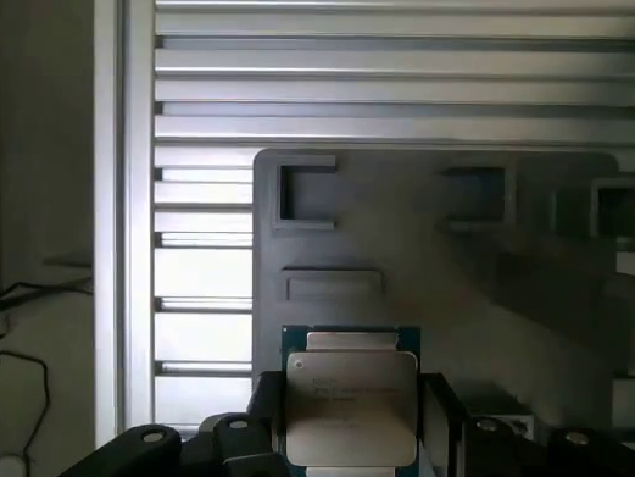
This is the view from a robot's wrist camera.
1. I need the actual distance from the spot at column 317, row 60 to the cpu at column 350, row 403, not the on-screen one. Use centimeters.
21.3 centimeters
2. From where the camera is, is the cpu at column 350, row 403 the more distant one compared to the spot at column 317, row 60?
No
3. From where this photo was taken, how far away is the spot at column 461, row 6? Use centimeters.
28.4 centimeters
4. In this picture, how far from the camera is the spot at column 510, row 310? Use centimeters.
26.7 centimeters
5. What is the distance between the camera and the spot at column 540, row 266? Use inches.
8.8 inches
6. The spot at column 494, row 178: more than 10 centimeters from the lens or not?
Yes
